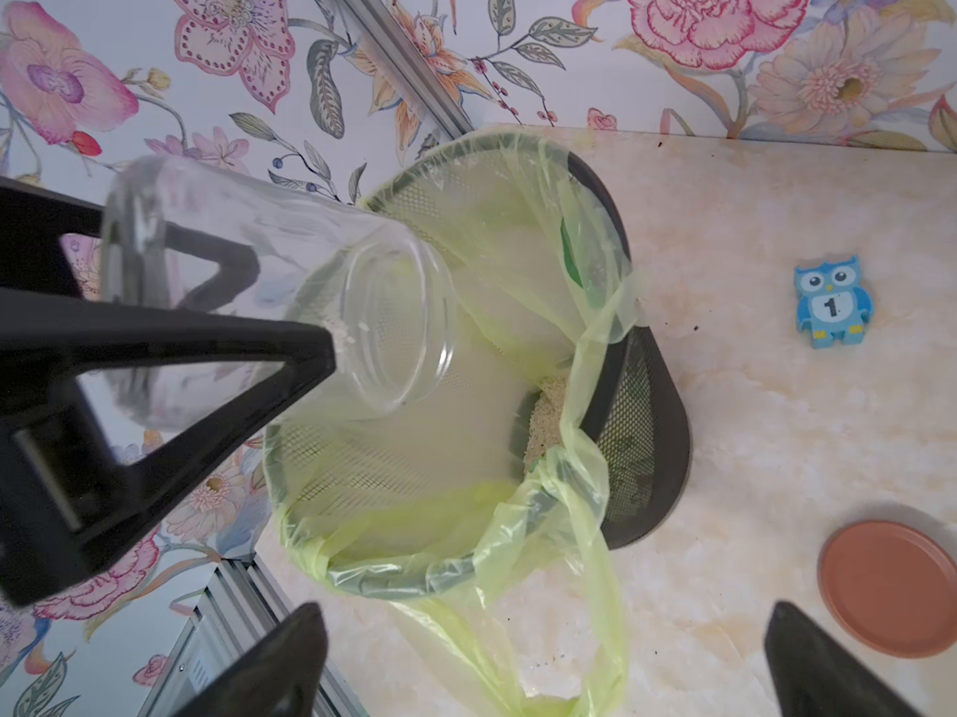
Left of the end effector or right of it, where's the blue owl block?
Right

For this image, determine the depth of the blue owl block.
About 14.7 inches

